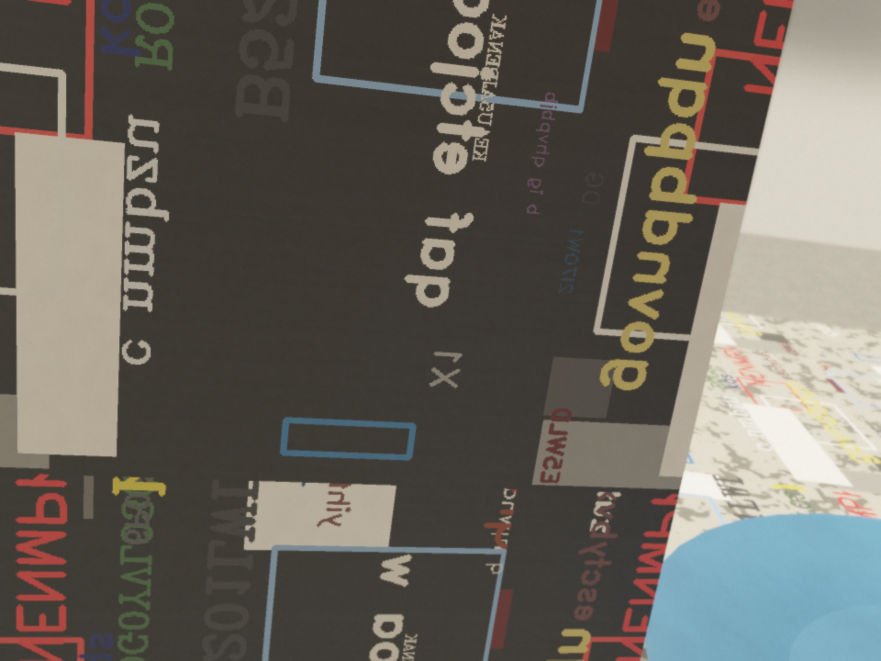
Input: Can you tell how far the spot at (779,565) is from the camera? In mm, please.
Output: 422 millimeters
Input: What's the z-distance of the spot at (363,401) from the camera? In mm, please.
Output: 251 millimeters
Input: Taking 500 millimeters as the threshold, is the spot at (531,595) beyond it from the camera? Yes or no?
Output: No
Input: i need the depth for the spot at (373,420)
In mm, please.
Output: 253 millimeters
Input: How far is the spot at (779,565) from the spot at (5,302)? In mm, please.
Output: 333 millimeters
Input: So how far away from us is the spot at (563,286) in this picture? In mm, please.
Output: 250 millimeters
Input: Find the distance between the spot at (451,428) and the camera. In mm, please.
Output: 258 millimeters
